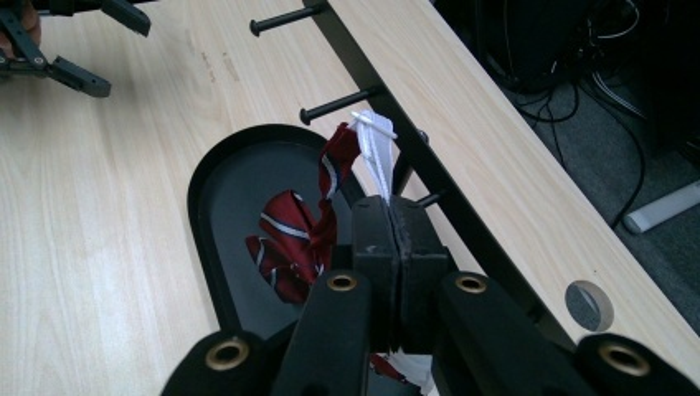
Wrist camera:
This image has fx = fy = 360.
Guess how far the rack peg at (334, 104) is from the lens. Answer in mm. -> 182 mm.
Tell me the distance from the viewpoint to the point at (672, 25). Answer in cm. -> 124.3 cm.
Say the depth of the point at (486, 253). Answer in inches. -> 6.3 in.
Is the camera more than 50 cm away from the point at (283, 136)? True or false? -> False.
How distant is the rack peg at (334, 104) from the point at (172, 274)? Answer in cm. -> 23.0 cm.
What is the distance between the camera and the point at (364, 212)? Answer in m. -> 0.096 m.
